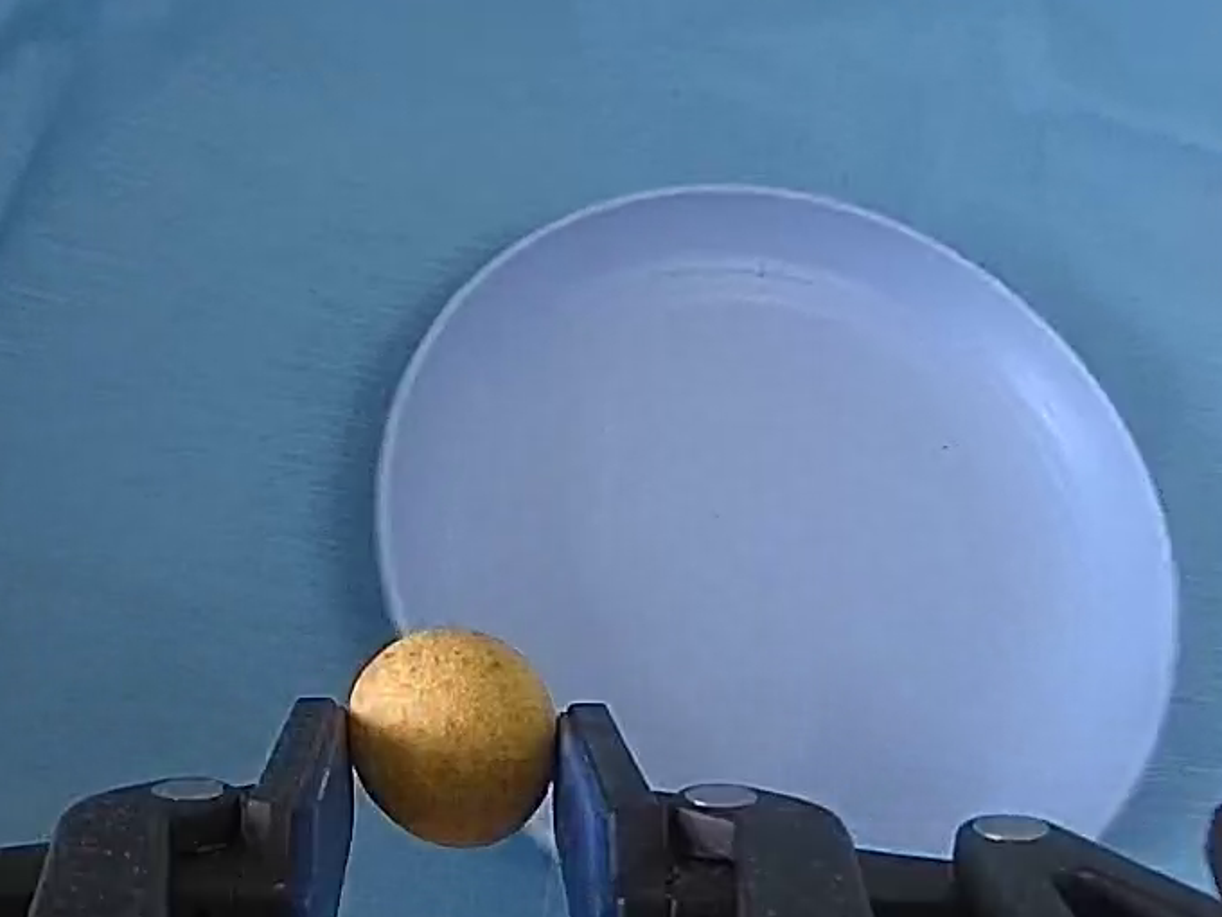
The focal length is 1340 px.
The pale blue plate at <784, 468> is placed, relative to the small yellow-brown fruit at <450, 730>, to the right in this shot.
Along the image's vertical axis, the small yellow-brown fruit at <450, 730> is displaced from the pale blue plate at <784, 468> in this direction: down.
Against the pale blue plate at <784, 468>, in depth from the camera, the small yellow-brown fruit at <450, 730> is closer.
